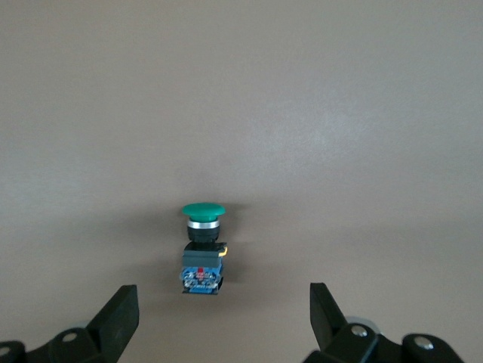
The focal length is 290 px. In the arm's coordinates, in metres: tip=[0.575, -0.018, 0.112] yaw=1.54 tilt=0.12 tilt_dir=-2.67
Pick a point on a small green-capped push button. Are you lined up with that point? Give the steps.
Small green-capped push button: at (200, 212)
Where the gripper would land: (237, 242)
Offset right in the picture: about -0.032 m
Offset up in the picture: about 0.033 m
Picture right, in the arm's axes = (cos(yaw), sin(yaw)) = (cos(1.54), sin(1.54)) = (0.031, 1.000)
Picture up, in the arm's axes = (-sin(yaw), cos(yaw)) = (-1.000, 0.031)
Move = offset right * picture right + offset up * picture up = -0.032 * (0.031, 1.000) + 0.033 * (-1.000, 0.031) = (-0.034, -0.031) m
Goal = tip + move = (0.575, -0.018) + (-0.034, -0.031) = (0.541, -0.049) m
Distance to move = sqrt((-0.034)^2 + (-0.031)^2) = 0.046 m
Lined up (within 0.02 m)? 0.046 >= 0.02, so no
